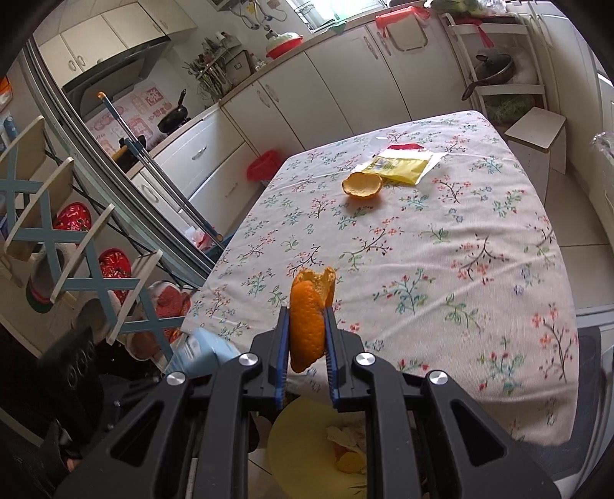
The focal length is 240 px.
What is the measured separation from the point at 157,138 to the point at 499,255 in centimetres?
210.9

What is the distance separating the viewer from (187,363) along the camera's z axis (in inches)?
6.01

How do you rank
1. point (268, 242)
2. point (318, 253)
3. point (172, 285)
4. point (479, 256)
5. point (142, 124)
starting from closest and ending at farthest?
point (479, 256) < point (318, 253) < point (268, 242) < point (172, 285) < point (142, 124)

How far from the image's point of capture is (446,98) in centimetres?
84.1

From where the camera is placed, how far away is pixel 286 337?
0.309 ft

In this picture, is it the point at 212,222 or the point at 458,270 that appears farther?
the point at 212,222

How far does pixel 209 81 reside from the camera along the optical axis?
151.1 centimetres

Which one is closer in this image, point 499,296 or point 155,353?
point 499,296

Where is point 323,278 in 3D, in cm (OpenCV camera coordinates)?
(0.9, 1.1, 12.4)

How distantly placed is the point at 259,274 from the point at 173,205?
1101 mm

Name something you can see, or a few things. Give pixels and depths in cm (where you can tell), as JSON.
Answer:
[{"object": "yellow bin", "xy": [307, 441], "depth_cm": 37.8}, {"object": "floral table", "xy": [441, 268], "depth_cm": 18.9}, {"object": "yellow wrapper", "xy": [403, 166], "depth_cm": 30.9}, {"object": "low stool", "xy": [537, 134]}, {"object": "cupped orange peel", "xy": [362, 184], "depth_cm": 32.6}]

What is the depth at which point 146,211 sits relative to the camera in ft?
1.961

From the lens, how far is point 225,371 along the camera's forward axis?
6.9 centimetres

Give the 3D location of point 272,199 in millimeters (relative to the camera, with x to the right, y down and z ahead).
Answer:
(-70, -119, 473)

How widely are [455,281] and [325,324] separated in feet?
0.450

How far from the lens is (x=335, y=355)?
81 millimetres

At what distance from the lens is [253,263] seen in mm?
357

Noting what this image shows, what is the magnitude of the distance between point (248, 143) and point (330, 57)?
0.885 metres
